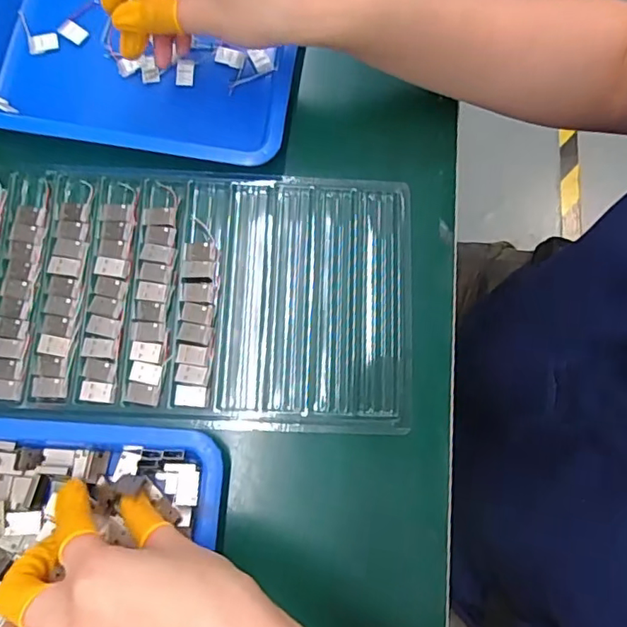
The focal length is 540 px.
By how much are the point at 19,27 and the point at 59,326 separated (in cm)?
21.8

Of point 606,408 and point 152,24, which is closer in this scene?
point 606,408

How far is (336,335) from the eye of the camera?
1.149 ft

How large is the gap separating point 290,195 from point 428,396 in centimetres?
15.8

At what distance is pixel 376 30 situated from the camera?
307 millimetres

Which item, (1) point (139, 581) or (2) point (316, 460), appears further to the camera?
(2) point (316, 460)

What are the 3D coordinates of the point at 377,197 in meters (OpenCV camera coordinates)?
(0.043, -0.078, 0.362)

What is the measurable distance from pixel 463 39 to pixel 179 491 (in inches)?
12.32

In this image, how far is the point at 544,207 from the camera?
117.1 cm

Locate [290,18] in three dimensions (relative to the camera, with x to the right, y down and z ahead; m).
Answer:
(-0.012, -0.162, 0.293)

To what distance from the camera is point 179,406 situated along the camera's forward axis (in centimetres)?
33.0

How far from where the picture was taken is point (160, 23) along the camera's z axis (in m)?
0.308

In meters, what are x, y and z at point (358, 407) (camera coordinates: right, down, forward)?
(0.028, 0.058, 0.337)

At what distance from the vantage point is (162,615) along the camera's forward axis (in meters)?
0.229

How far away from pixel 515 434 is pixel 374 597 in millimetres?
126

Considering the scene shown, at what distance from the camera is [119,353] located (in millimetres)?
334

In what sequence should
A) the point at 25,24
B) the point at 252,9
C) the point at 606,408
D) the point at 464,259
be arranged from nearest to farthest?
1. the point at 606,408
2. the point at 252,9
3. the point at 25,24
4. the point at 464,259

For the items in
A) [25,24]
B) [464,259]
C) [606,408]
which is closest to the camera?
[606,408]

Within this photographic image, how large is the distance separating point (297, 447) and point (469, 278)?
28.9 cm

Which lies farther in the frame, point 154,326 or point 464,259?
point 464,259

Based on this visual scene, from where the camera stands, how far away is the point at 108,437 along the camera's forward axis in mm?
307

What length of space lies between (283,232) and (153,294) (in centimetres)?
9.2

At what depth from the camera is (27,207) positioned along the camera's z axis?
349 mm
